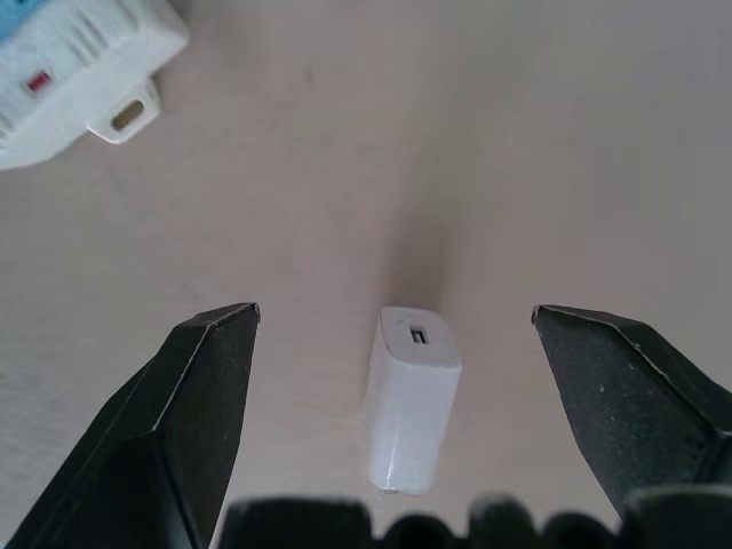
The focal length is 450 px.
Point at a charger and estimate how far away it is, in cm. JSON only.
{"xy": [412, 395], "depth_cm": 13.3}
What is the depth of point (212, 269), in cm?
15.4
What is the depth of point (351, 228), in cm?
15.5
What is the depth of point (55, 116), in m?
0.116
